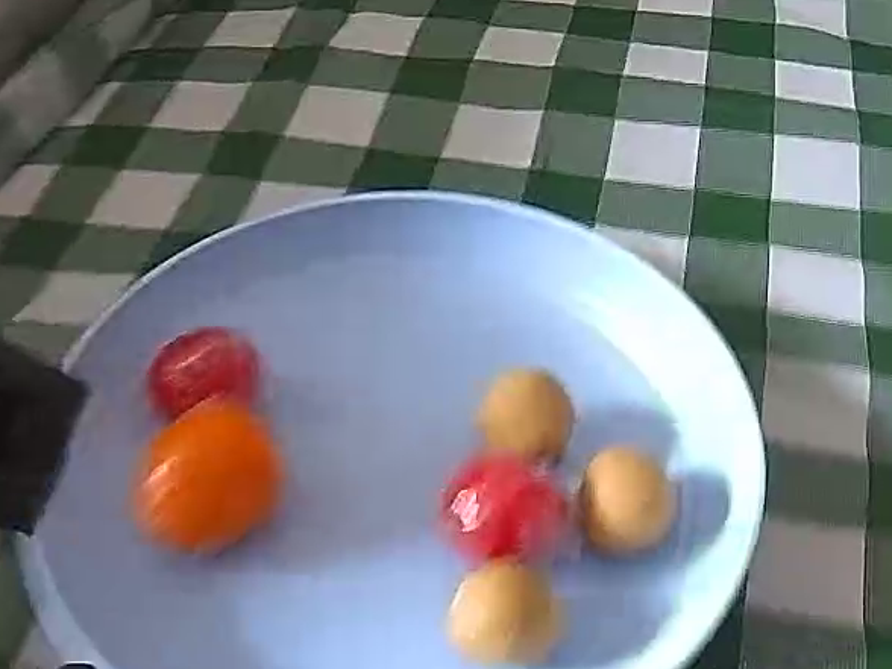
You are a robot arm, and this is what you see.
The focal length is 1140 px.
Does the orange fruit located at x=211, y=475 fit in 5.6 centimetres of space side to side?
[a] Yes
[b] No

a

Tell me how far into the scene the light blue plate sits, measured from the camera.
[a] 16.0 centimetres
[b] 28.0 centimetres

b

